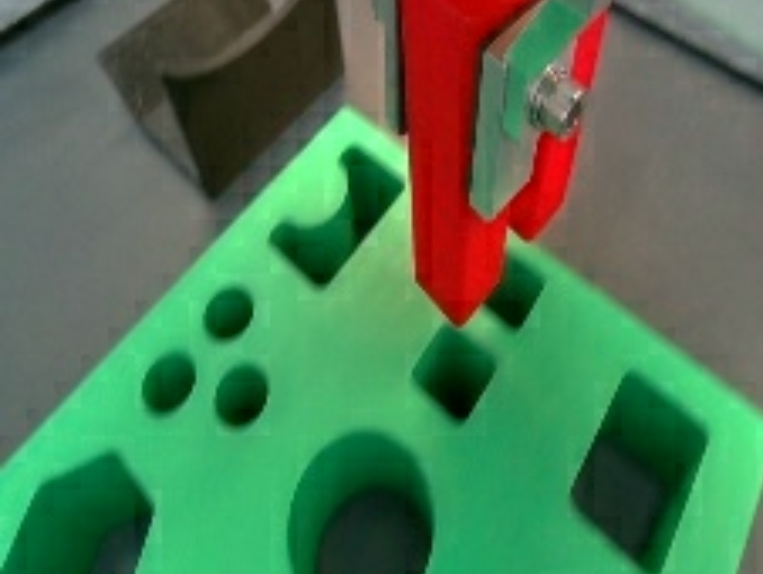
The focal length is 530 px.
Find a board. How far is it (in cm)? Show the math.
Pixel: (204, 494)
Endpoints: (72, 393), (730, 393)
Span in the image = 730 - 72 = 658 px
Physical span ≈ 26.5 cm
Depth = focal length × physical span / span in the image = 530 × 26.5 / 658 = 21.3 cm
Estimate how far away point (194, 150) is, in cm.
30.2
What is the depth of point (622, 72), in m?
0.371
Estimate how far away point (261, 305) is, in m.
0.232
